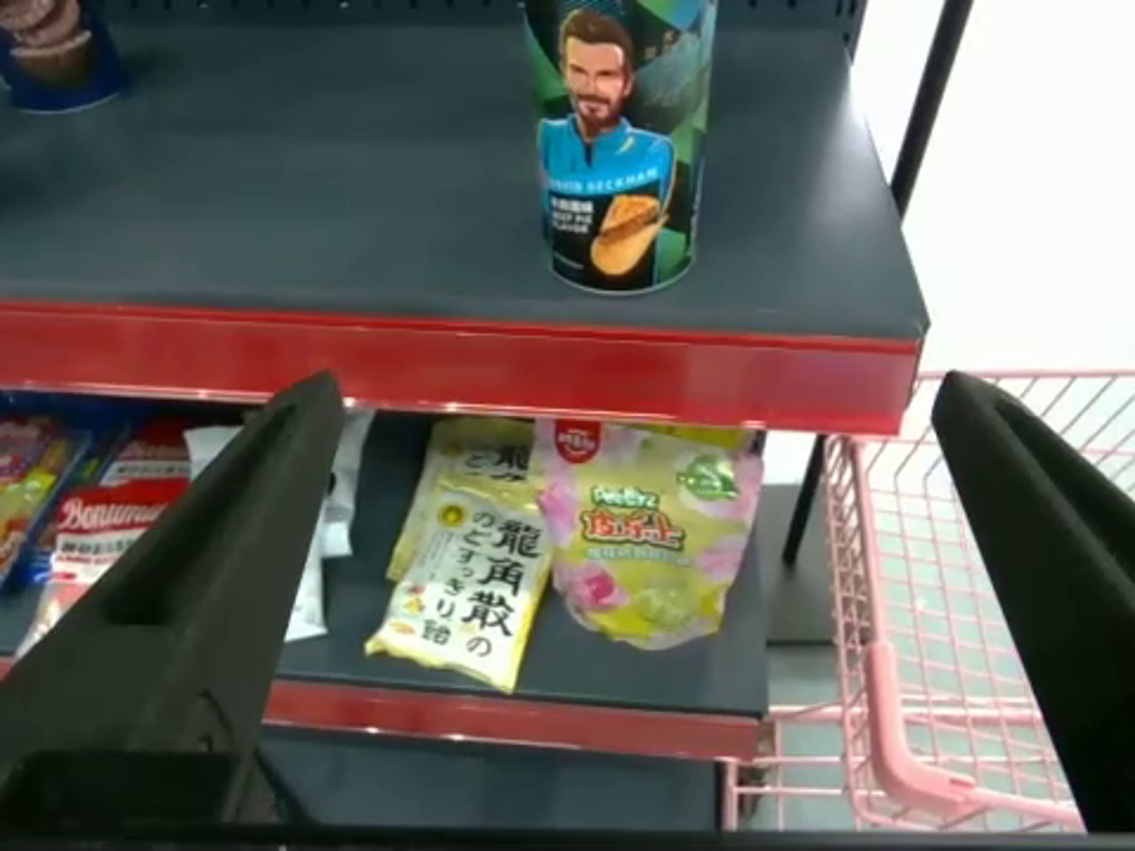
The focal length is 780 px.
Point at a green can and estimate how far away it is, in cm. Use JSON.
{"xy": [620, 50], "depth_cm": 24.3}
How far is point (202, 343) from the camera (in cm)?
31.5
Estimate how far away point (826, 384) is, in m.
0.295
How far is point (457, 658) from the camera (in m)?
0.645
